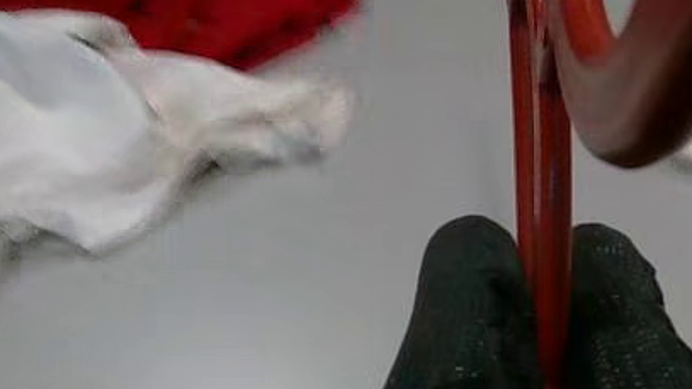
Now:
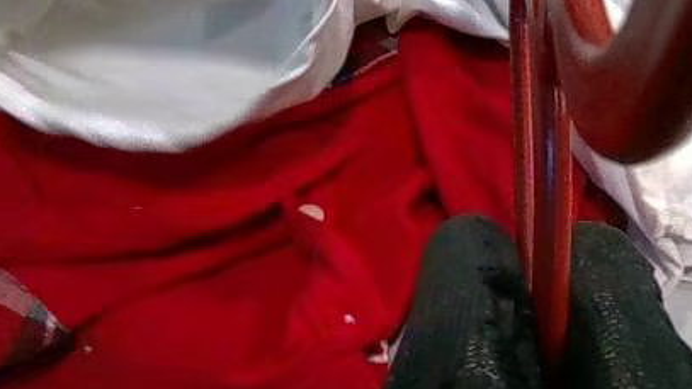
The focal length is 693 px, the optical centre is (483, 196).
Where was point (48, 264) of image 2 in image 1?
out of view
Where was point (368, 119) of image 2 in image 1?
out of view
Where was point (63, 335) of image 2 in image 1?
out of view
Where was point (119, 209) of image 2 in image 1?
out of view
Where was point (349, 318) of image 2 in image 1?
out of view
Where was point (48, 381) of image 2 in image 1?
out of view
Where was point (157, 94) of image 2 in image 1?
out of view
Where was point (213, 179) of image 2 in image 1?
out of view
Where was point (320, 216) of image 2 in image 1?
out of view
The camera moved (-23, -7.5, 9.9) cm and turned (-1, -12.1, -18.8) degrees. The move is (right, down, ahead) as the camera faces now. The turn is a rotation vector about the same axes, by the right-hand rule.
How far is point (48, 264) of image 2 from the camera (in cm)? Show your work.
In image 1: out of view, so can't triangulate
Depth by eye: about 23.5 cm
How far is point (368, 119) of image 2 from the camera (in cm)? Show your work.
In image 1: out of view, so can't triangulate
Depth by eye: about 28.0 cm
